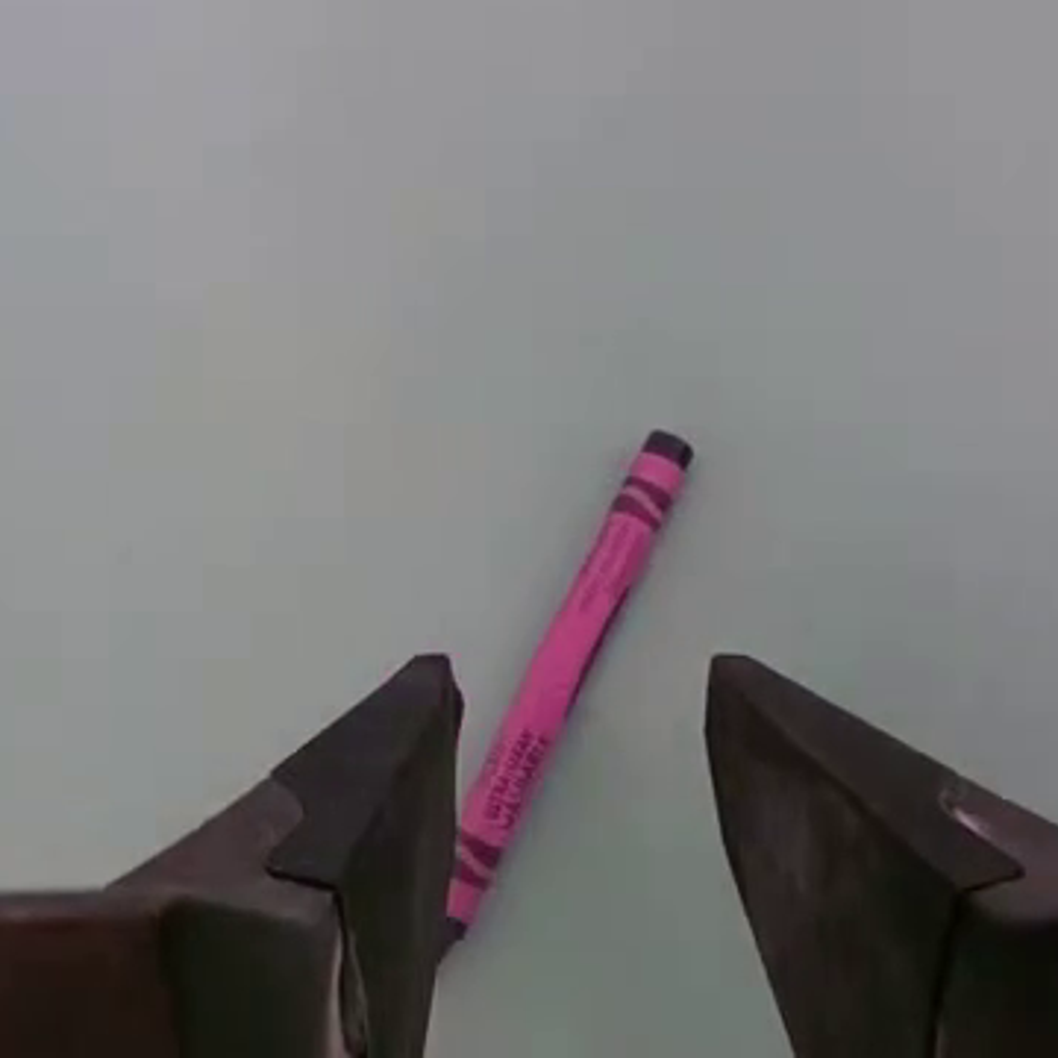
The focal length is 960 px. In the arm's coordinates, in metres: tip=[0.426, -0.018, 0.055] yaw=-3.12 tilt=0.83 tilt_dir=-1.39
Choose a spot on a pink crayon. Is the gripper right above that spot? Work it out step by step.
Pink crayon: at (580, 612)
Going straight down, the gripper lands at: (614, 801)
Error right in the picture ≈ -0.002 m
Error up in the picture ≈ 0.030 m
Picture right, in the arm's axes = (cos(yaw), sin(yaw)) = (cos(-3.12), sin(-3.12)) = (-1.000, -0.022)
Picture up, in the arm's axes = (-sin(yaw), cos(yaw)) = (0.022, -1.000)
Move = error right · picture right + error up · picture up = -0.002 · (-1.000, -0.022) + 0.030 · (0.022, -1.000) = (0.003, -0.030) m
Goal = tip + move = (0.426, -0.018) + (0.003, -0.030) = (0.429, -0.048) m
Distance to move = √(0.003² + (-0.030)²) = 0.030 m
Lined up (within 0.02 m)? 0.030 ≥ 0.02, so no
